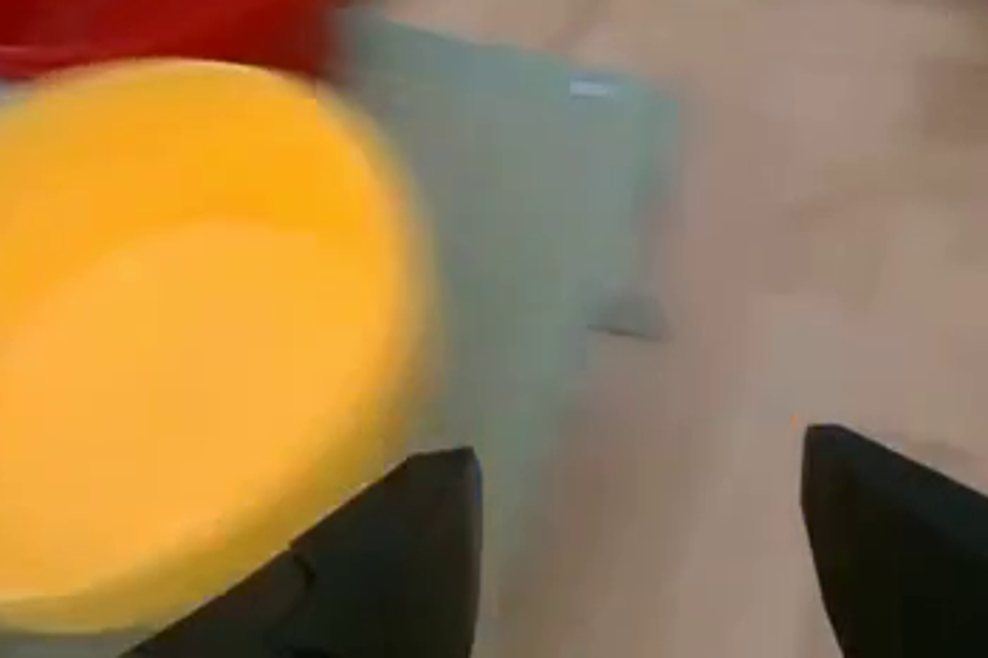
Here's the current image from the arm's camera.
1. What's the fingertip-to-target distance if the target is the yellow bowl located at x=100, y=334?
15.7 centimetres
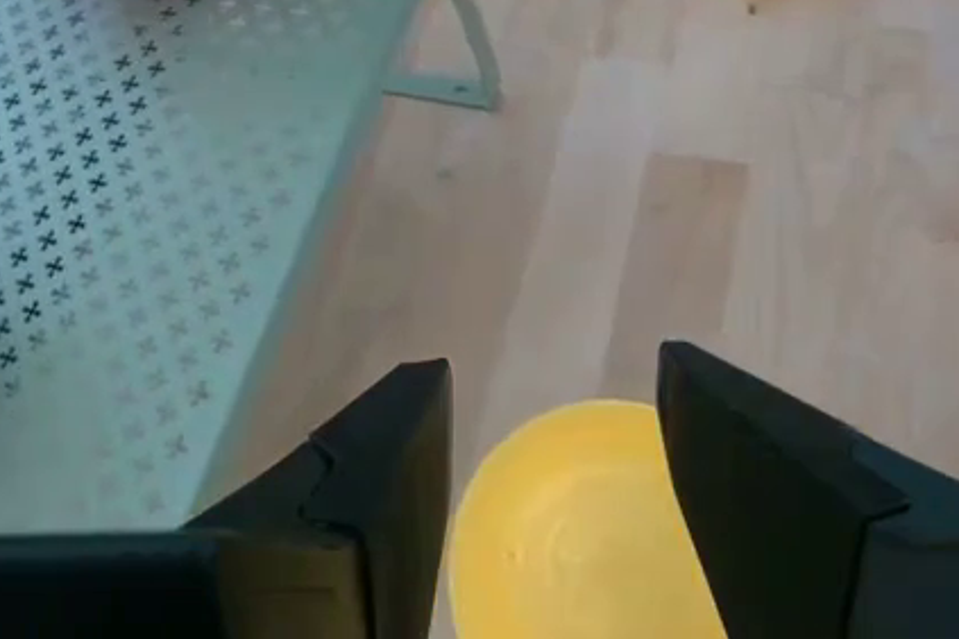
2. What's the fingertip-to-target distance if the target is the yellow bowl located at x=572, y=558?
22.1 centimetres
